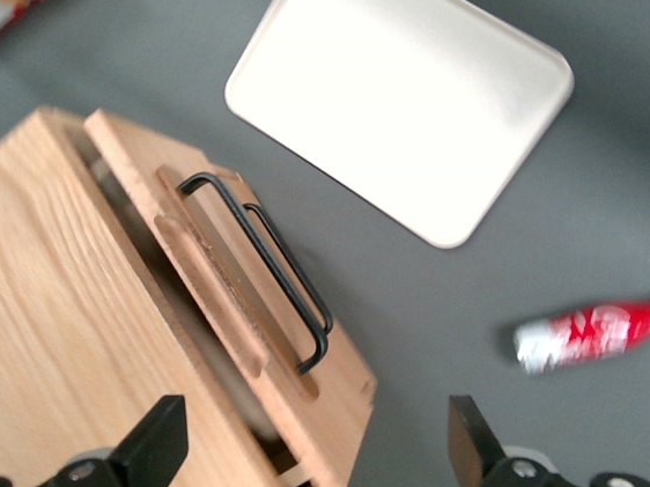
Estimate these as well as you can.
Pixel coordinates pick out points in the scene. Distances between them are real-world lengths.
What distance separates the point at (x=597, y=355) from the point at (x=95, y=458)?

Around 541 millimeters, point to point.

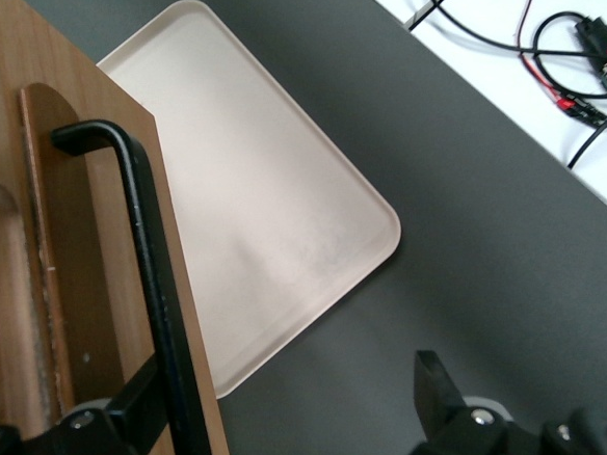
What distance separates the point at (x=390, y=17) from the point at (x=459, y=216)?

Around 242 millimeters, point to point.

